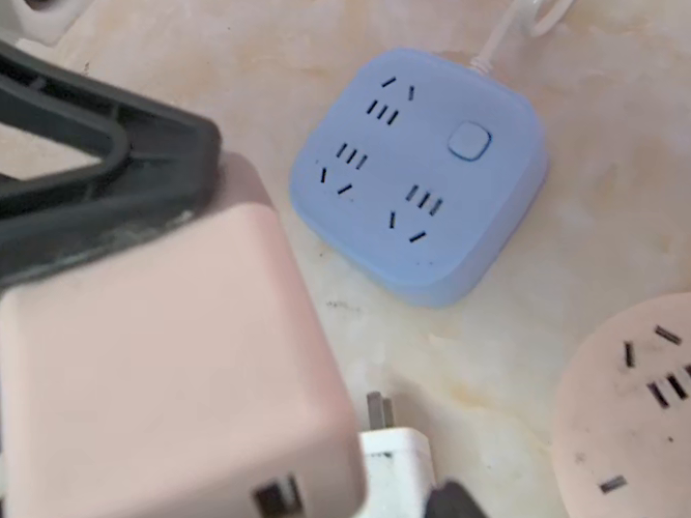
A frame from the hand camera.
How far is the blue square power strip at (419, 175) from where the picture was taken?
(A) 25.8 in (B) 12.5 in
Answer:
(B) 12.5 in
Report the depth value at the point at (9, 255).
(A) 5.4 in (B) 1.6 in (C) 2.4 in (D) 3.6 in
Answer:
(D) 3.6 in
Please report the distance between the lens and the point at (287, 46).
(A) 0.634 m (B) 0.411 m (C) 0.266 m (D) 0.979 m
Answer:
(B) 0.411 m
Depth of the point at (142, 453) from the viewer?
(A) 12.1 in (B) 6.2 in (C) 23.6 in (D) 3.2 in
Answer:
(D) 3.2 in
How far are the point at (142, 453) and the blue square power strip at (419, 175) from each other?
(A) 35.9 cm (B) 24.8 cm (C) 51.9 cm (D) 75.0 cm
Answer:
(B) 24.8 cm
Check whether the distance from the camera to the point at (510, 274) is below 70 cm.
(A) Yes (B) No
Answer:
(A) Yes
